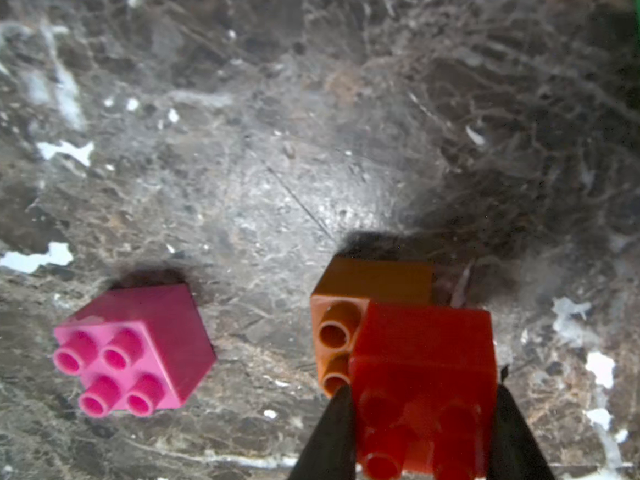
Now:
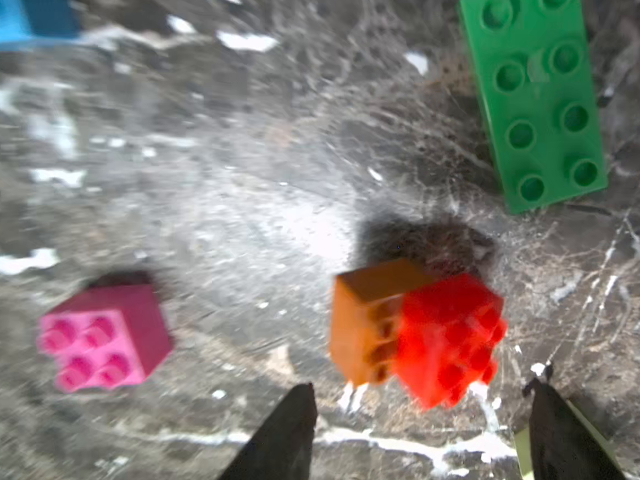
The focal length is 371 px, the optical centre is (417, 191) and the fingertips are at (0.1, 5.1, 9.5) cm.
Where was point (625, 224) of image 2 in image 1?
out of view
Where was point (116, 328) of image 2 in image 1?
[144, 342]
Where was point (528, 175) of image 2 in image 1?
out of view
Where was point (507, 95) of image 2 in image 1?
out of view
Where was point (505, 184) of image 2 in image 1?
out of view
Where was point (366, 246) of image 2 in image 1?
[457, 236]
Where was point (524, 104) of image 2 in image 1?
out of view
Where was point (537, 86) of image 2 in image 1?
out of view
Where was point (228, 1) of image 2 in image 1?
out of view
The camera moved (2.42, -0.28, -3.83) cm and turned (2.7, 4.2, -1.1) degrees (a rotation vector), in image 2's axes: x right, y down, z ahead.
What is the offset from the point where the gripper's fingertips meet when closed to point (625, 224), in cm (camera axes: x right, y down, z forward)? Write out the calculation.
In image 1: out of view, so can't triangulate
Depth ≈ 14.1 cm
Right of the camera = (x - centre x) · depth / focal length = (625 - 417) · 14.1 / 371 = 7.9 cm
Down from the camera = (y - centre y) · depth / focal length = (224 - 191) · 14.1 / 371 = 1.3 cm
Offset = (right, down, depth) - fingertips = (7.9, 1.3, 14.1) - (0.1, 5.1, 9.5) = (7.8, -3.8, 4.6) cm
Between the fingers? no
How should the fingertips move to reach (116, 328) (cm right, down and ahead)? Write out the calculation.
In image 1: (144, 342)
Lens distortion: small
Without the rotation = (144, 342) rotated by (-2.7, -4.2, 1.1) degrees = (90, 367)
Disparity in y = 367 - 328 = 39 px
Pixels from centre = 367 - 191 = 176 px
Depth = (focal length · move down - pixels from centre · move ahead) / disparity = (371 · (-0.28) - 176 · (-3.83)) / 39 = (-103.88 - (-674.08)) / 39 = 570.2 / 39 = 14.6 cm
Right of the camera ≈ -11.9 cm
Down from the camera ≈ 5.0 cm
Offset = (right, down, depth) - fingertips = (-11.9, 5.0, 14.6) - (0.1, 5.1, 9.5) = (-12.0, -0.1, 5.1) cm
Between the fingers? no
